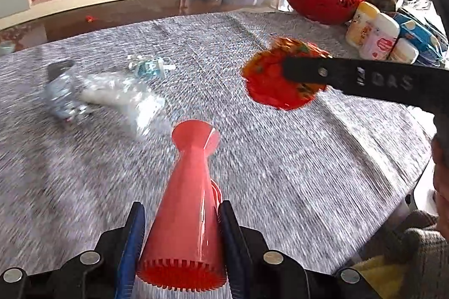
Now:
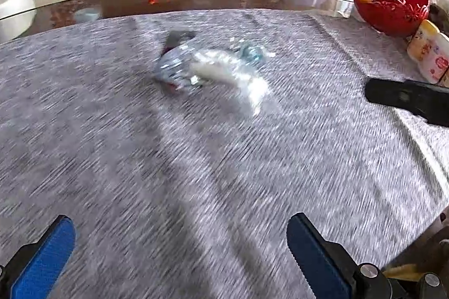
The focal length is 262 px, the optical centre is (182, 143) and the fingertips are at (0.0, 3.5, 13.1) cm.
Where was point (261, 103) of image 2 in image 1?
[152, 123]
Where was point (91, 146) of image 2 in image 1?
out of view
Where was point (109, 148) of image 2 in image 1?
[6, 189]
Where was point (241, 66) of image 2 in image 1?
[131, 86]
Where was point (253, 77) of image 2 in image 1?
[145, 96]
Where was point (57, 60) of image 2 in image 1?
out of view
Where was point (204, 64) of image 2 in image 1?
[94, 90]
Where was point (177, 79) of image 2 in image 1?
[67, 110]
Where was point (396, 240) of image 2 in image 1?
[328, 255]
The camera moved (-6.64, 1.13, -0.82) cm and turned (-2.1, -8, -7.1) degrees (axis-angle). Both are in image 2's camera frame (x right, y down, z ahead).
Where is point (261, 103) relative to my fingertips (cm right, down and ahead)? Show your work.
In image 1: (152, 123)
Lens distortion: small
Without the rotation = (152, 123) rotated by (2.1, 8, 7.1) degrees = (192, 112)
Shift in x = 192 - 261 = -69 px
Pixels from centre = 192 - 182 = 10 px
Depth = (focal length * move right - pixels from centre * move ahead) / shift = (262 * (-6.64) - 10 * (-0.82)) / (-69) = (-1739.68 - (-8.2)) / (-69) = -1731.48 / (-69) = 25.1 cm
Right of the camera: about 7.8 cm
Down from the camera: about -4.0 cm
From the fingertips = (right, down, depth) - fingertips = (7.8, -4.0, 25.1) - (0.0, 3.5, 13.1) = (7.8, -7.5, 12.0) cm
Would the fingertips close on that exact spot? no
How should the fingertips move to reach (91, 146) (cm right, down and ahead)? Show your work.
In image 1: out of view, so can't triangulate
Depth: about 21.3 cm
Right of the camera: about -7.7 cm
Down from the camera: about 0.3 cm
From the fingertips = (right, down, depth) - fingertips = (-7.7, 0.3, 21.3) - (0.0, 3.5, 13.1) = (-7.7, -3.2, 8.2) cm
Would the fingertips close on that exact spot? no
